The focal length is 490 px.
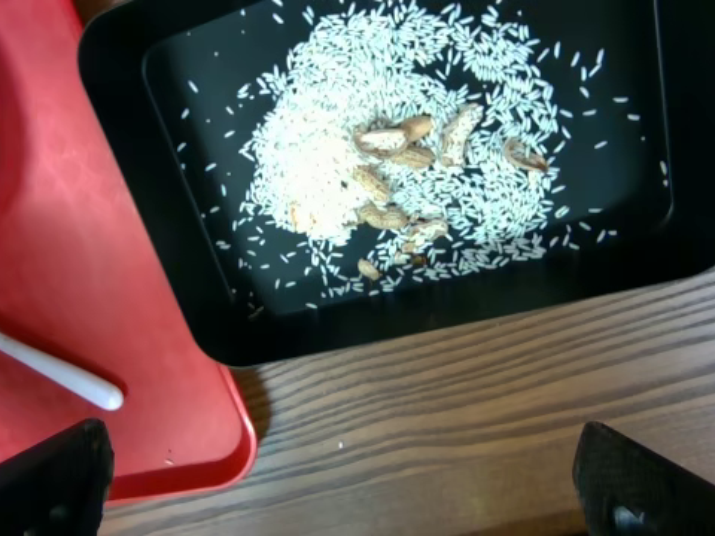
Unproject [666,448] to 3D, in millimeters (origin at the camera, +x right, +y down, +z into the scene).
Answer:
(188, 110, 298)

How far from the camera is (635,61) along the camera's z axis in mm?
226

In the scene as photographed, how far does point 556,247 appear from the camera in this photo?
0.260 metres

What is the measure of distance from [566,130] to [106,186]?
0.253 m

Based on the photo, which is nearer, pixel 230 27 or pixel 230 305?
pixel 230 27

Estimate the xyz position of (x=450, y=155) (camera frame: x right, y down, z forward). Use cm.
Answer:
(4.7, -5.7, 24.7)

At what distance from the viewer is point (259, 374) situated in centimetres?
31.4

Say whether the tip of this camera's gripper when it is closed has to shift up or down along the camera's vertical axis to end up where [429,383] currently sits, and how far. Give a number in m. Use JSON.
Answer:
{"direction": "down", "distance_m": 0.037}

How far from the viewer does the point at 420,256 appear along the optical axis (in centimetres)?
27.0

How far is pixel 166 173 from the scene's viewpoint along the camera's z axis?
0.850 feet

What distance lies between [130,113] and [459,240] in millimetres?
184

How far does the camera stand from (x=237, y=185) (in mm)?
267

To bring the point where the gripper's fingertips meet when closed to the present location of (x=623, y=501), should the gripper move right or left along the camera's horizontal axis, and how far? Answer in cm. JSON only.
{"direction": "right", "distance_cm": 4.7}

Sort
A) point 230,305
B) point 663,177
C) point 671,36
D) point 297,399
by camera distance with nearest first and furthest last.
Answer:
point 671,36
point 663,177
point 230,305
point 297,399

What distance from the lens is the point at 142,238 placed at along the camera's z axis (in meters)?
0.286

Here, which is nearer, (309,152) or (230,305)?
(309,152)

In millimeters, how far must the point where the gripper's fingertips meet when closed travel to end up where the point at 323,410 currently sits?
231

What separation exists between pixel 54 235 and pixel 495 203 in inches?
10.37

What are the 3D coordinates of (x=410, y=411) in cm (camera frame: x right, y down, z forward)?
(3.4, 9.2, 31.0)

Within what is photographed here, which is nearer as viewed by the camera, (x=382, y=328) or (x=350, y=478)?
(x=382, y=328)

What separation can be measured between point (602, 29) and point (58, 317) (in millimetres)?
354

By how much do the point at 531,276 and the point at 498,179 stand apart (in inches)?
2.14

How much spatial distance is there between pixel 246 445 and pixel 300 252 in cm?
14.4

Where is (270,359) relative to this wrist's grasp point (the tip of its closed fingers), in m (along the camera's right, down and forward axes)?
(-0.045, 0.015, 0.168)

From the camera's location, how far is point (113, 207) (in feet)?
0.924

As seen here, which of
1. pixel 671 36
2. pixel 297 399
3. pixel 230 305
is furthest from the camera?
pixel 297 399

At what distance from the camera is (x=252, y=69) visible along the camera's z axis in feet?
0.805
